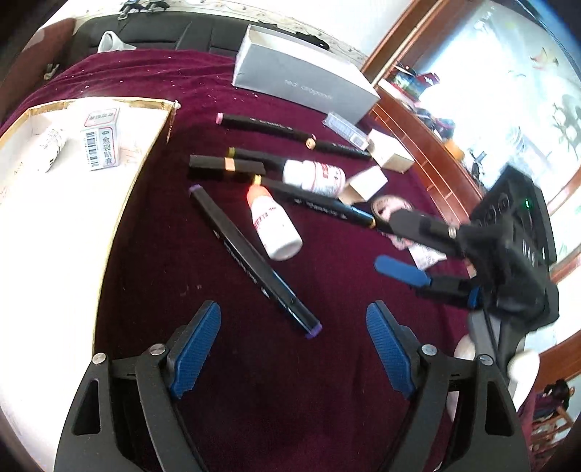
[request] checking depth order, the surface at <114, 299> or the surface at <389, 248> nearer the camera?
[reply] surface at <114, 299>
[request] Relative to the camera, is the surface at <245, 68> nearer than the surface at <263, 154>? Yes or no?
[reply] No.
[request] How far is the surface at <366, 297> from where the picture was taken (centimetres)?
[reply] 20.2
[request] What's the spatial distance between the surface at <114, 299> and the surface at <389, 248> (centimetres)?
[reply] 28.1
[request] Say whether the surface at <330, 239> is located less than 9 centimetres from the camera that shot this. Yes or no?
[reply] No.
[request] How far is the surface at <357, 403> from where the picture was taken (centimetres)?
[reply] 14.0
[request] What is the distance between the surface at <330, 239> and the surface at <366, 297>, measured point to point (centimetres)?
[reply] 6.7
